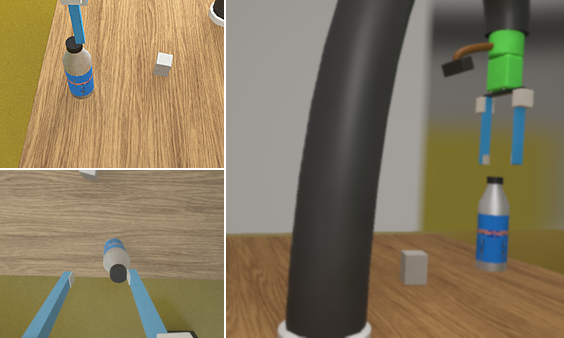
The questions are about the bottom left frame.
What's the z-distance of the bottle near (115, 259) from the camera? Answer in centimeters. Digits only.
21.4
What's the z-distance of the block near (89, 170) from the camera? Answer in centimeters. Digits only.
24.7
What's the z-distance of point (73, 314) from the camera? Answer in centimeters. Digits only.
123.9
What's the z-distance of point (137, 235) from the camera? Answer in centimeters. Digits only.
34.4
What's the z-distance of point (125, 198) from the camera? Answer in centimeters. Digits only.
31.0
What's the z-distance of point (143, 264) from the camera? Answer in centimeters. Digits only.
37.6
